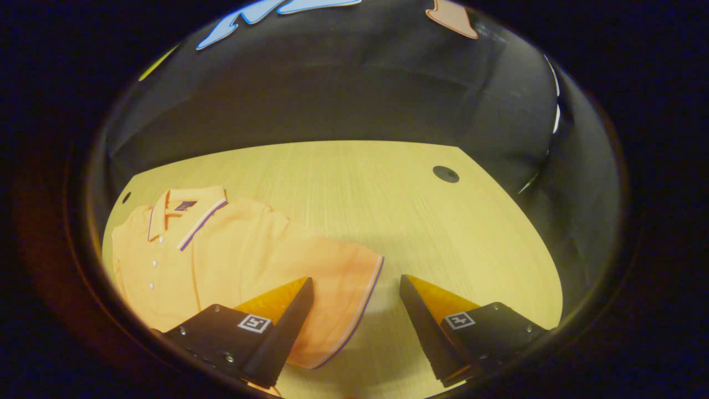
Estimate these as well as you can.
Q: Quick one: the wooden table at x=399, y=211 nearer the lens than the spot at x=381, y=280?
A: Nope
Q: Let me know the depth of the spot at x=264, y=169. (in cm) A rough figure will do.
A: Roughly 26 cm
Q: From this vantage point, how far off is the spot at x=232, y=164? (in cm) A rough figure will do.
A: Roughly 27 cm
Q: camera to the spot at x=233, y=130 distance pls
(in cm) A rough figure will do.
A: Roughly 28 cm
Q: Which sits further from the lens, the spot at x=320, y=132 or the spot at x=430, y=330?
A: The spot at x=320, y=132
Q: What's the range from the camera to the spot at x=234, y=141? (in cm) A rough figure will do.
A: Roughly 30 cm
